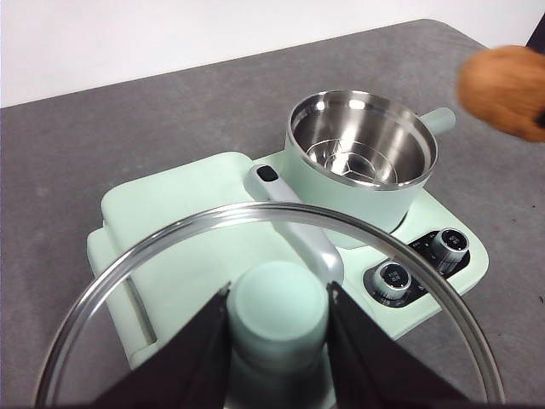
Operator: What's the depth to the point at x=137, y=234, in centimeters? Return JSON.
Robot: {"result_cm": 34.9}
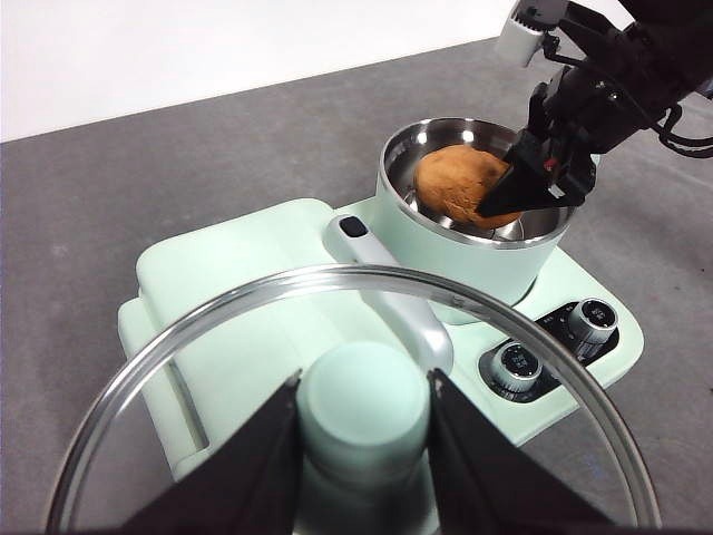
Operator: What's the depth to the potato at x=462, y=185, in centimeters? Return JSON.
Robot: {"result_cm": 39.7}
